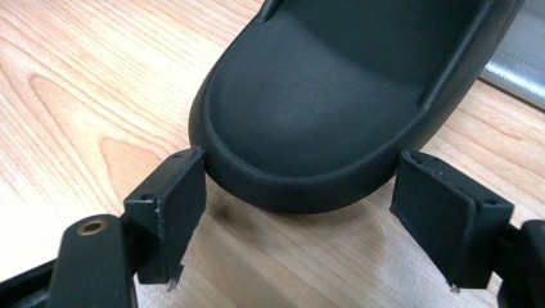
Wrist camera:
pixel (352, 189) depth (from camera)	85mm
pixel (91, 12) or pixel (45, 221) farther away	pixel (91, 12)
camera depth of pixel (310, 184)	83mm
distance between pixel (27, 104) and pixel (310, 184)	138mm
